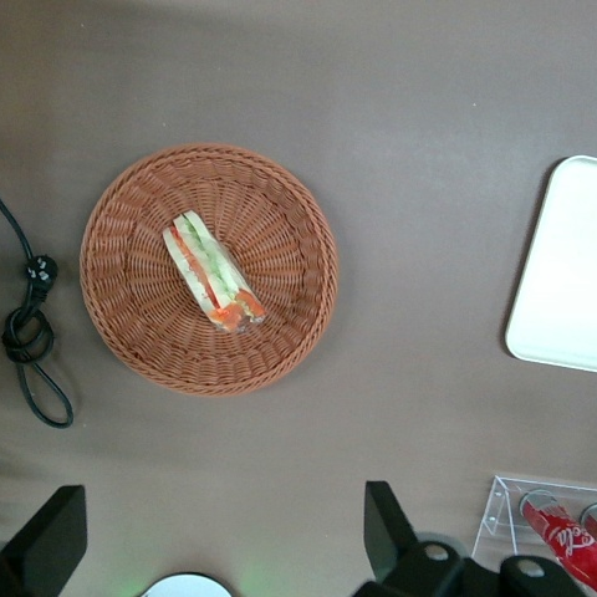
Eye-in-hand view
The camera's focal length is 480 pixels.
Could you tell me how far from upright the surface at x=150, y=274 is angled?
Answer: about 89°
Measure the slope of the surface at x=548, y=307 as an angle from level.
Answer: about 1°
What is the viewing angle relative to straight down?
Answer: about 11°
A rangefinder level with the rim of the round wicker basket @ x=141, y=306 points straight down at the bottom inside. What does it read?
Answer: about 4.3 centimetres
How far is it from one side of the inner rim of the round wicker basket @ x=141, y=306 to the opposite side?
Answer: about 27.5 centimetres
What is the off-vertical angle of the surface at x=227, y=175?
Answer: about 46°
